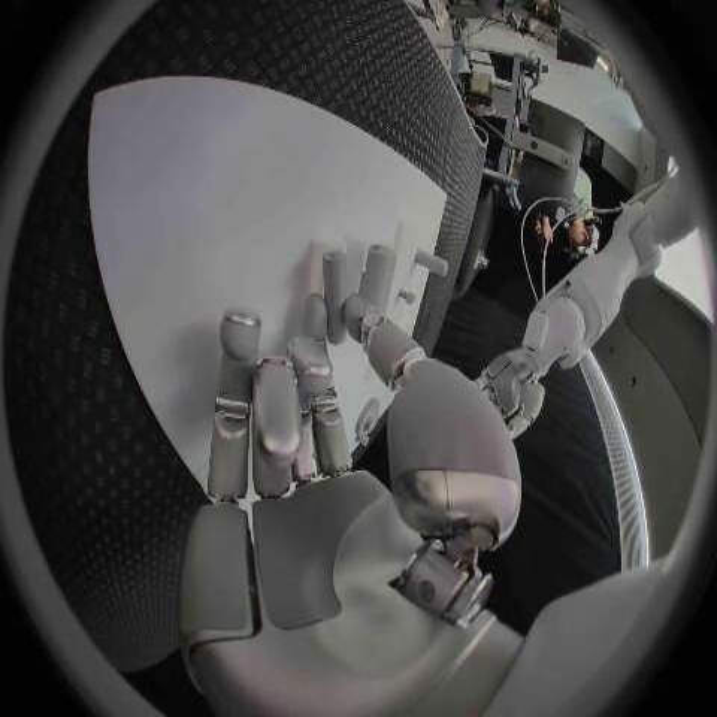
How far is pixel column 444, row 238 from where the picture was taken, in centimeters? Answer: 35 cm
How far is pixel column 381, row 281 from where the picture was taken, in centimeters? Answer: 15 cm
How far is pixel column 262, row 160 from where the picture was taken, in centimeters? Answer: 7 cm
